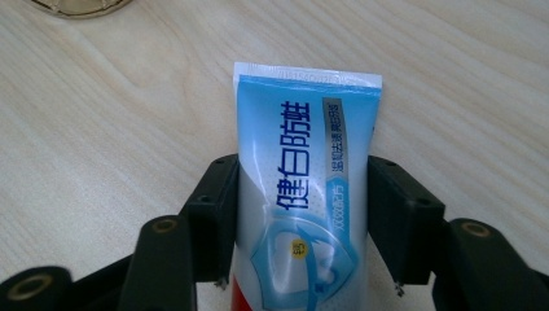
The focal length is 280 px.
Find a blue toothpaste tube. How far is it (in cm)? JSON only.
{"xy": [307, 108], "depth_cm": 10.4}
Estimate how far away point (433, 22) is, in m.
0.126
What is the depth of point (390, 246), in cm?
7.4
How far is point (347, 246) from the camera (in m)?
0.085
